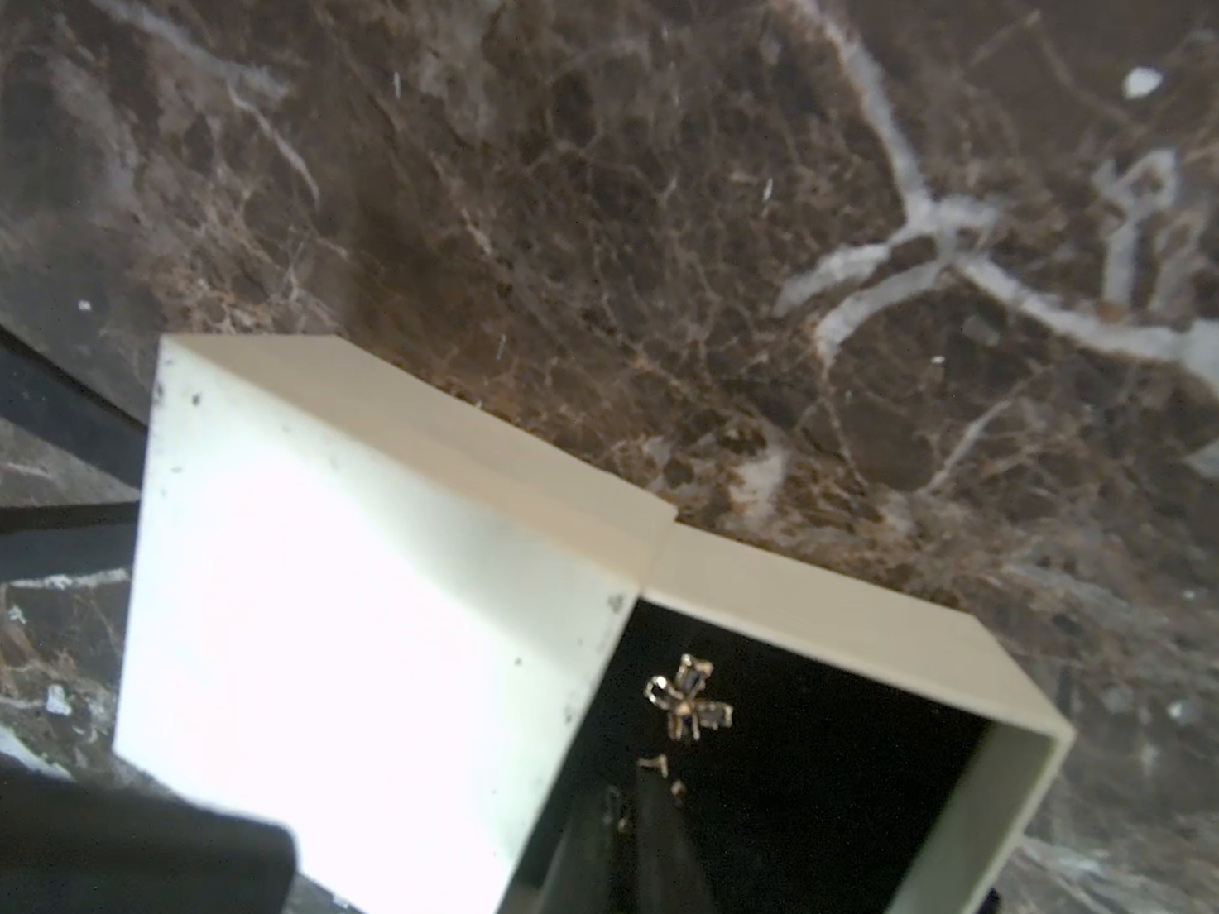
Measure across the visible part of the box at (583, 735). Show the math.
True size ~ 14.1 cm
Opposite edges: (139, 539), (975, 908)
Size in pixels = sqrt((975 - 139)**2 + (908 - 539)**2) = 914 px
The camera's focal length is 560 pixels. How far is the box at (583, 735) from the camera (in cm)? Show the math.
Depth = focal length * true size / size in pixels = 560 * 14.1 / 914 = 8.6 cm
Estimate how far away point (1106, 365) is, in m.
0.090
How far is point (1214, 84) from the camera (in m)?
0.079
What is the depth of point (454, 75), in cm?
9.9
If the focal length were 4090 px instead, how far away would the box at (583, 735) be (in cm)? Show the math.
Depth = focal length * true size / size in pixels = 4090 * 14.1 / 914 = 63.1 cm
